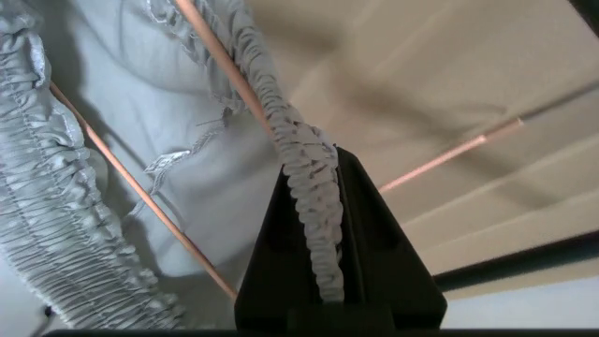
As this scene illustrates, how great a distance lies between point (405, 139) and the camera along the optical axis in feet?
1.764

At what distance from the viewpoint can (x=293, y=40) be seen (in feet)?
1.222

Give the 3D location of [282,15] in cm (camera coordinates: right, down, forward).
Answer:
(-1.9, -17.8, 34.1)

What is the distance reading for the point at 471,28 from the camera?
354mm

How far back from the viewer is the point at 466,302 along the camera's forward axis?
1.031m

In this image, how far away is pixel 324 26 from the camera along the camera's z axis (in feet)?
1.169

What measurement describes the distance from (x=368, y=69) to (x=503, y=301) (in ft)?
3.100

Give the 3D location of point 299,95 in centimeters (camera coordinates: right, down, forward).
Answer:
(0.1, -11.4, 45.1)

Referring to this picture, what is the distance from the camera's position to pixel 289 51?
384mm

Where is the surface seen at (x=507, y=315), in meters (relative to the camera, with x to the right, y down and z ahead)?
(0.651, 0.445, 0.932)

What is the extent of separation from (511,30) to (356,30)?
18.4 cm

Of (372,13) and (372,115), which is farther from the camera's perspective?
(372,115)

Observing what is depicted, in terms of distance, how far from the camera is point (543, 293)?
86.9 centimetres

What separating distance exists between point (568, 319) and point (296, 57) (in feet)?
3.324

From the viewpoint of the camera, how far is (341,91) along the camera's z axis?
0.442 metres

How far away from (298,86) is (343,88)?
66 mm

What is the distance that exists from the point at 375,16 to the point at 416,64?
0.308ft

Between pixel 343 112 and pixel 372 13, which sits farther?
pixel 343 112

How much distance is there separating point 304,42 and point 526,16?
10.04 inches

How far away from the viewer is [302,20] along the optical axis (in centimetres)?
34.7
